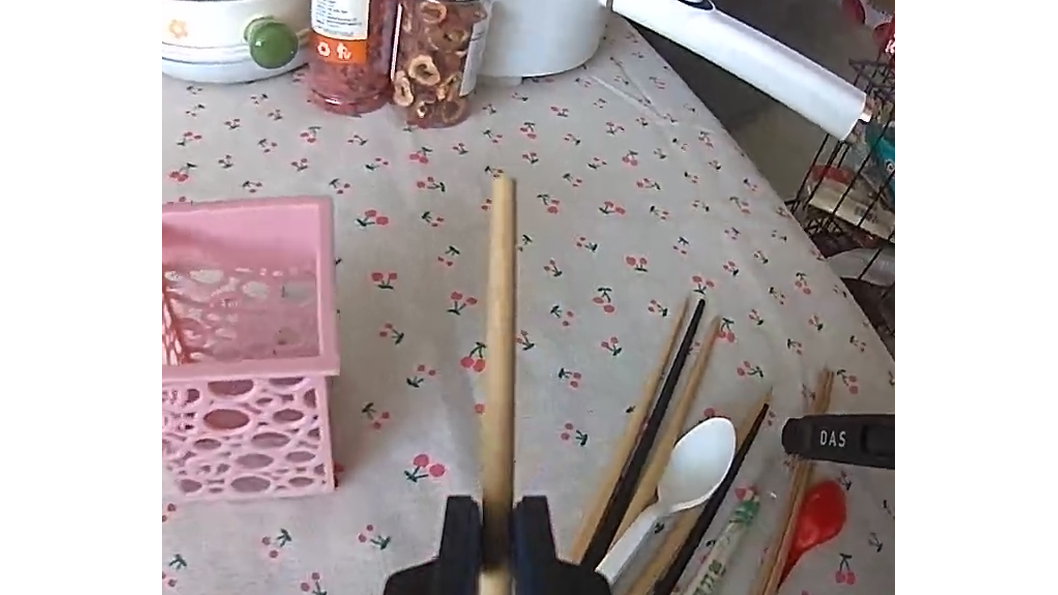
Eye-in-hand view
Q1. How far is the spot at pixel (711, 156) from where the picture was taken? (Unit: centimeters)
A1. About 47.9 cm.

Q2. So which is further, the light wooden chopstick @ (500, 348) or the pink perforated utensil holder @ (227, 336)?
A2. The pink perforated utensil holder.

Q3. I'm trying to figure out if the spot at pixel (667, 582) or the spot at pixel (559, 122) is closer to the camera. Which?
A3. The spot at pixel (667, 582).

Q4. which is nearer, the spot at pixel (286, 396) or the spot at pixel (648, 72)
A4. The spot at pixel (286, 396).

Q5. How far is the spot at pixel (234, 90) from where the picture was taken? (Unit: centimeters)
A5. About 40.3 cm.

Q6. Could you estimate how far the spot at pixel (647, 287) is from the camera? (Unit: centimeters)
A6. About 36.9 cm.

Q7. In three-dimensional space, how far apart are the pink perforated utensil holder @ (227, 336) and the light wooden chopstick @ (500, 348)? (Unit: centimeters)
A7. About 15.6 cm.

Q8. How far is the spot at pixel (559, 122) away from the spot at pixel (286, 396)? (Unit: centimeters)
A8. About 32.9 cm.

